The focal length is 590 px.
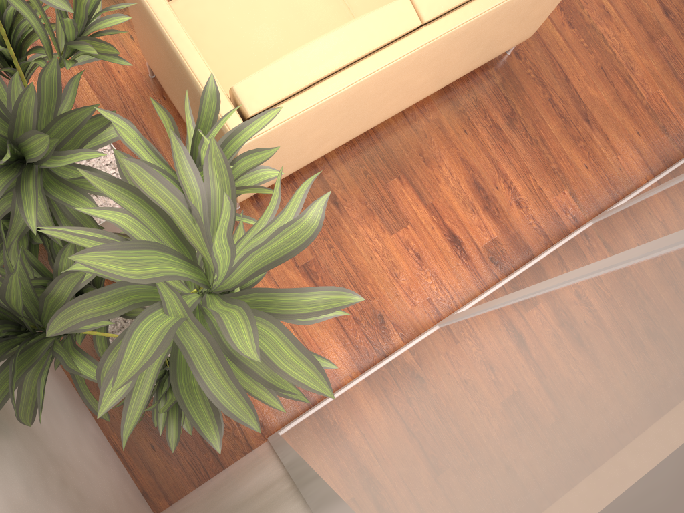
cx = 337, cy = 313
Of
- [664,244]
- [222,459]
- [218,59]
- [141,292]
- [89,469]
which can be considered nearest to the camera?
[141,292]

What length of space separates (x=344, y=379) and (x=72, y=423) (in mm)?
1219

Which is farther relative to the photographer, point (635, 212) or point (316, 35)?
point (316, 35)

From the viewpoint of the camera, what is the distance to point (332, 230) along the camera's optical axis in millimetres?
2973

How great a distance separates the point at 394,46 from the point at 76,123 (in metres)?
1.29

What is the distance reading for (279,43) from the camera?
2613 millimetres

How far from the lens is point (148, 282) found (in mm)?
846

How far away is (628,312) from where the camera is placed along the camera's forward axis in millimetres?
1035

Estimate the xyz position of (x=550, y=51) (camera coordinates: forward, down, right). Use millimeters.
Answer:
(3320, -1479, 1201)

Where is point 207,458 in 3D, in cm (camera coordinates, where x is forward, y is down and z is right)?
(273, 67, -60)

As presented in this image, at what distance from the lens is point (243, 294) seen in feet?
3.70

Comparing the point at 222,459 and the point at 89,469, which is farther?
the point at 222,459

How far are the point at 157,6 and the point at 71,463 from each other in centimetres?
166

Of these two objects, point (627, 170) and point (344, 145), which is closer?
point (344, 145)

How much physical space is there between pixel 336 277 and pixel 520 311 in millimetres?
1312

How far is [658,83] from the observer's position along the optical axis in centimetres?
341

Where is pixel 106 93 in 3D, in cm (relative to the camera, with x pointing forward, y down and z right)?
(288, -107, -113)

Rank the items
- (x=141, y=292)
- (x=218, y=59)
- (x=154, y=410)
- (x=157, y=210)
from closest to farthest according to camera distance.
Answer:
(x=157, y=210)
(x=141, y=292)
(x=154, y=410)
(x=218, y=59)

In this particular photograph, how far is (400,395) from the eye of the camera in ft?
5.49

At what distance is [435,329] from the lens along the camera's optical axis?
2824mm

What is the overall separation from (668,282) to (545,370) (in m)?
0.29

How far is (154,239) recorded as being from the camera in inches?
48.7

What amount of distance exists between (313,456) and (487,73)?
2.53m
